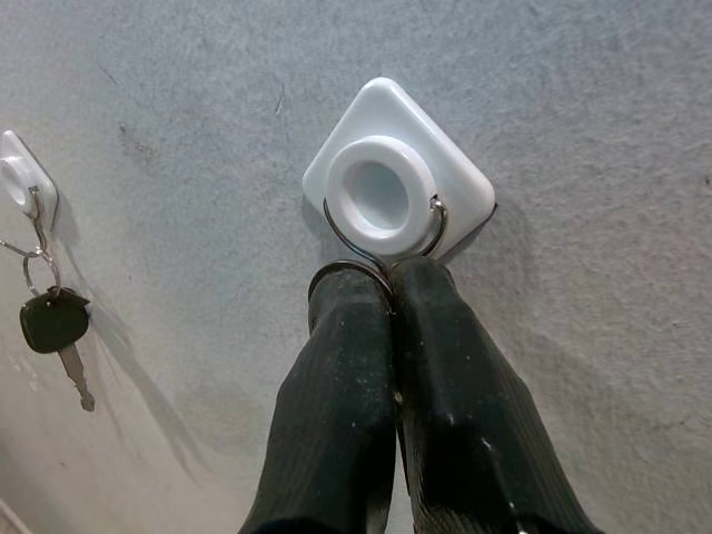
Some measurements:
From the camera's viewpoint, is the spot at x=686, y=324 closer in than the spot at x=310, y=46? Return a boolean. true
How far into the scene is the spot at x=3, y=40, counting from the camera (cm)? 19.0 centimetres
Camera distance of the spot at x=422, y=28 (cm)? 9.2 centimetres
I need the actual distance from the spot at x=225, y=435 to the spot at x=3, y=40, not the on-screen one. Measure in cm. 20.5 centimetres
